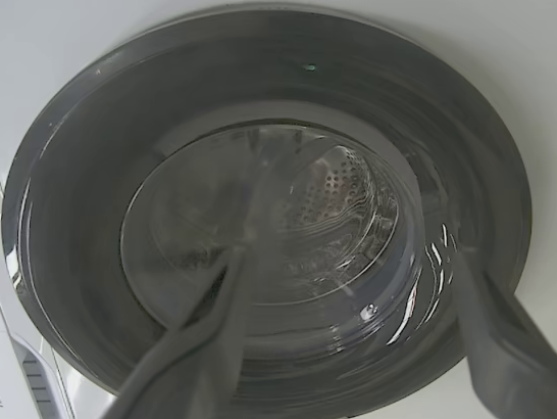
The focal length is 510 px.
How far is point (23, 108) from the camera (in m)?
0.411
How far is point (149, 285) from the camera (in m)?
0.523
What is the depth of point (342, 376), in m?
0.592
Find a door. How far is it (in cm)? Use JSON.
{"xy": [96, 121], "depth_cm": 37.6}
